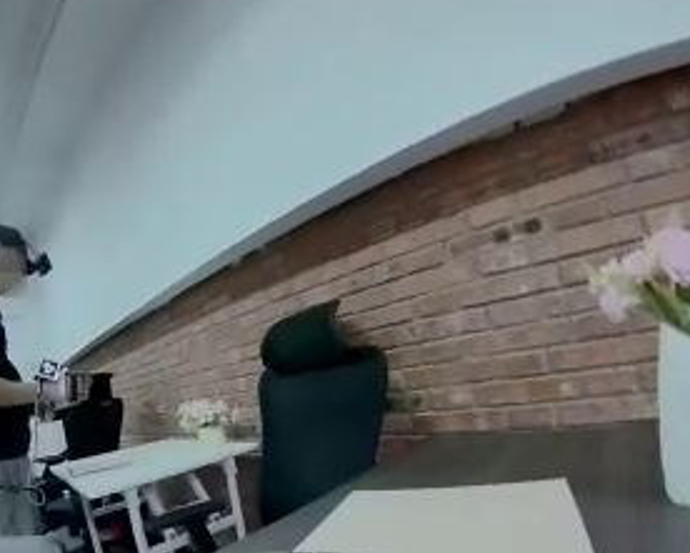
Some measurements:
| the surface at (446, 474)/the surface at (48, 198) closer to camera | the surface at (446, 474) |
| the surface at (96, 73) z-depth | 2157 millimetres |
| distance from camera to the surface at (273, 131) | 1151 millimetres |
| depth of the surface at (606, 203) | 719 millimetres |
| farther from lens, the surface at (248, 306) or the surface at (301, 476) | the surface at (248, 306) |
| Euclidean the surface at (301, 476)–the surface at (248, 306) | 666 millimetres |
